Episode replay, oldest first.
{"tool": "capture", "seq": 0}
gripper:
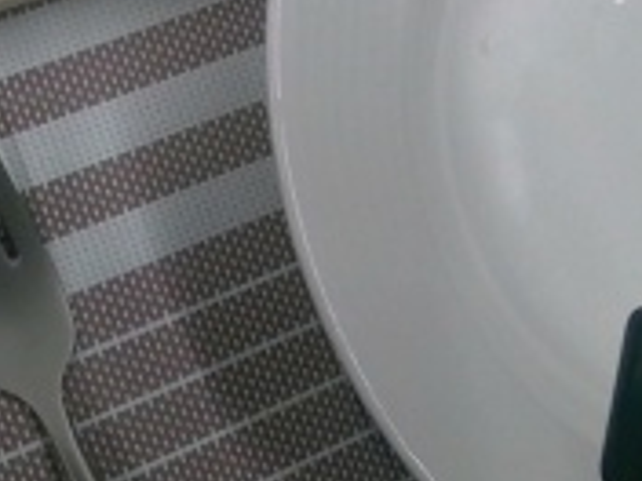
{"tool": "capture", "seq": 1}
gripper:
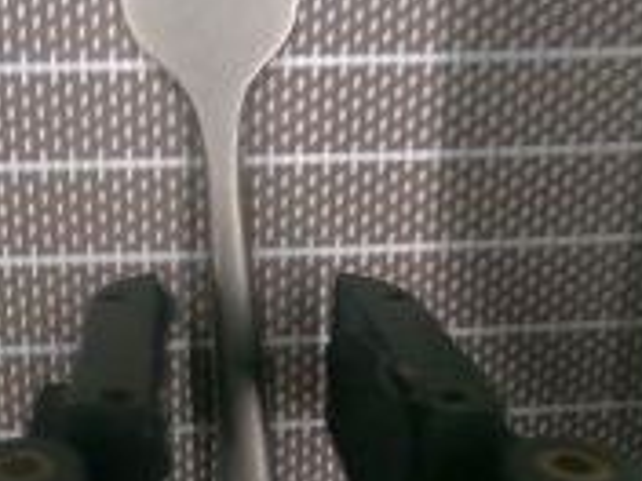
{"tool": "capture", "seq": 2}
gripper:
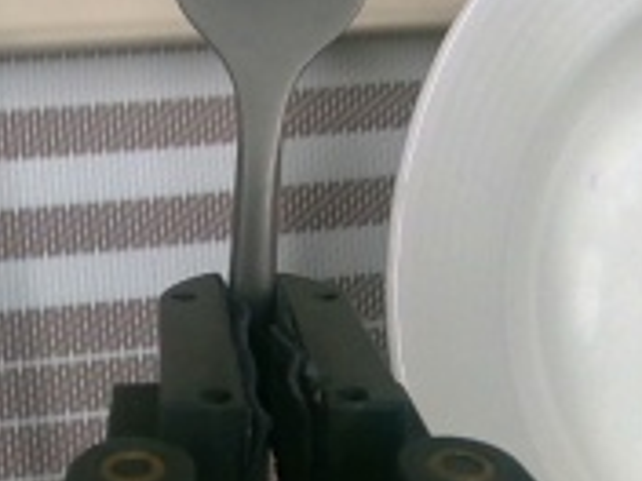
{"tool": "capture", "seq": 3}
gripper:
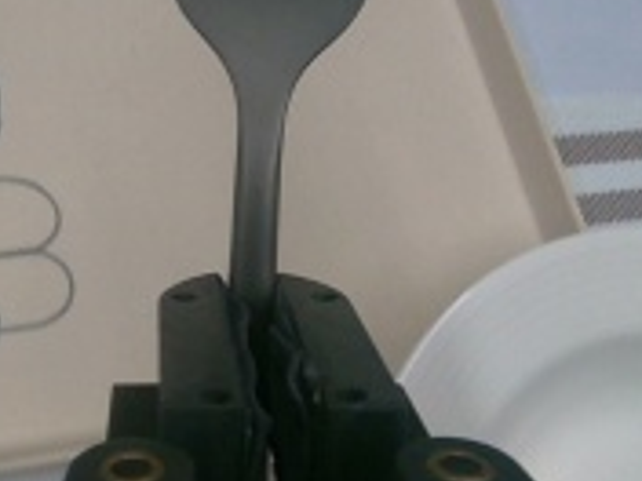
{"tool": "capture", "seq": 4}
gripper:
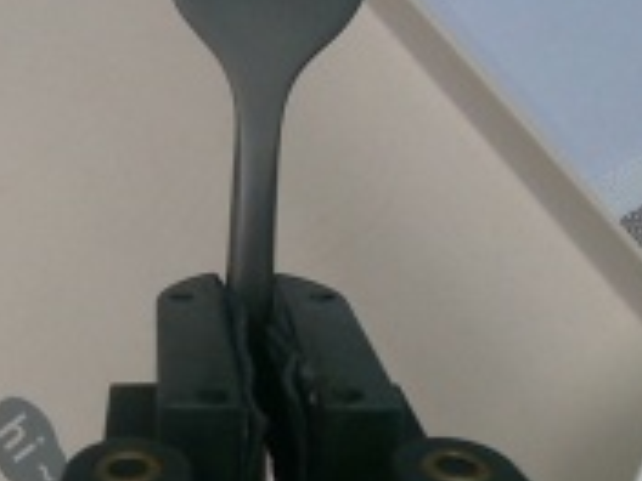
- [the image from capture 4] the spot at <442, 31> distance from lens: 0.28 m
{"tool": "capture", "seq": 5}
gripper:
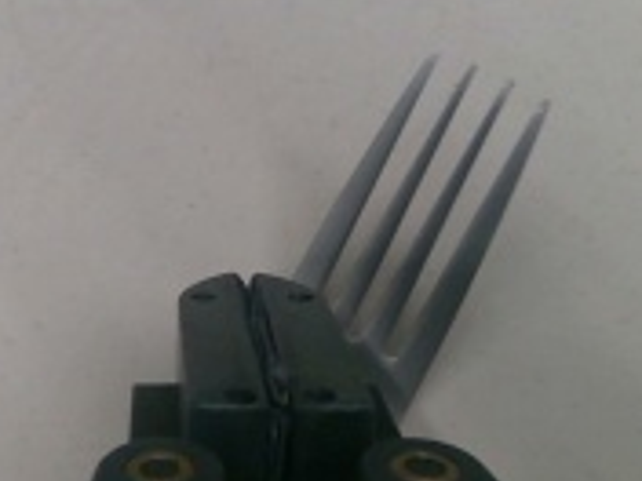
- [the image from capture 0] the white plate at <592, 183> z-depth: 0.19 m
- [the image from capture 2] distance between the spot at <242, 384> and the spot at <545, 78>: 0.12 m
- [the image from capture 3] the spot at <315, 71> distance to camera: 0.28 m
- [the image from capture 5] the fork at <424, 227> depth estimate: 0.13 m
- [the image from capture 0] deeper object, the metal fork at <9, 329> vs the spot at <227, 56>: the spot at <227, 56>
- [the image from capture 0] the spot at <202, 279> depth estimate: 0.16 m
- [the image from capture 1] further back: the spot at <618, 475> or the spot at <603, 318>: the spot at <603, 318>
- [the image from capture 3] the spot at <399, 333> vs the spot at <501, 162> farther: the spot at <501, 162>
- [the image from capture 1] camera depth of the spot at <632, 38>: 0.12 m
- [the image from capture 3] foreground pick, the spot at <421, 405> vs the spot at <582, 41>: the spot at <421, 405>
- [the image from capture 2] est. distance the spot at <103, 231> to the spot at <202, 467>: 0.11 m
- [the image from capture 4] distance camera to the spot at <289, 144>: 0.27 m
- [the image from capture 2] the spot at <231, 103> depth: 0.19 m
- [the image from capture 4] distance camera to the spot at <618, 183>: 0.28 m
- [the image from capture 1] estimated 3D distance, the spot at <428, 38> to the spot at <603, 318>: 0.05 m
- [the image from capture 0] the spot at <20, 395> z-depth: 0.14 m
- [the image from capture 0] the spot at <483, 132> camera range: 0.18 m
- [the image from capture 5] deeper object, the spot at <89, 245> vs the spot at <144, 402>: the spot at <89, 245>
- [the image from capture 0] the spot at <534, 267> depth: 0.18 m
